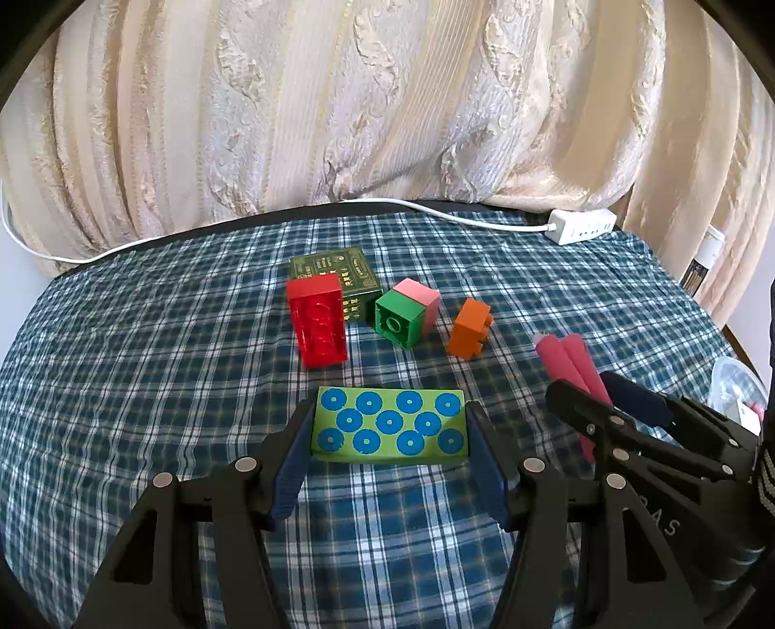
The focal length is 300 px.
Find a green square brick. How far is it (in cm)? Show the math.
Position in the image: (398, 320)
Endpoints: (374, 304), (422, 331)
Size in the image = √((422 − 374)² + (331 − 304)²) = 55 px
Actual size ≈ 4.0 cm
Depth = focal length × actual size ÷ size in the image = 300 × 4.0 ÷ 55 = 21.8 cm
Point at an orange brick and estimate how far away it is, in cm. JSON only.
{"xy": [469, 329], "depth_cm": 19.8}
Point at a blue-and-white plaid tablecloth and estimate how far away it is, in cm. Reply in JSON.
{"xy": [146, 368], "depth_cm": 19.4}
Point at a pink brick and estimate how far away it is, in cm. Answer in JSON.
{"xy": [419, 295], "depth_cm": 21.9}
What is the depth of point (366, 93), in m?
0.286
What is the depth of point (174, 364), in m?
0.201
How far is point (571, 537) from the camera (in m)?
0.119
